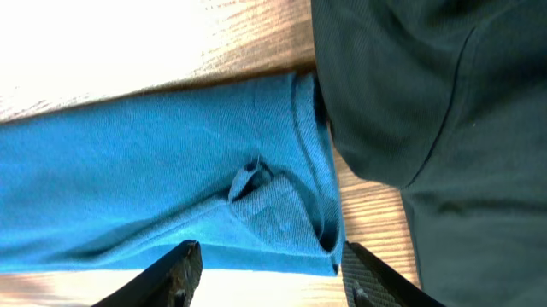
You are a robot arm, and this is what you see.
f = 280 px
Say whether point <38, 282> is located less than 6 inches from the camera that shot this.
no
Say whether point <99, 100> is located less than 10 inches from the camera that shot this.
yes
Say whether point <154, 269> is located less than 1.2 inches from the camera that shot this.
no
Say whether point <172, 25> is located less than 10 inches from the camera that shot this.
yes
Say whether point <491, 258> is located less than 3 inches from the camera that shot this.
no
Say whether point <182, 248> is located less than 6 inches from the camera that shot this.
yes
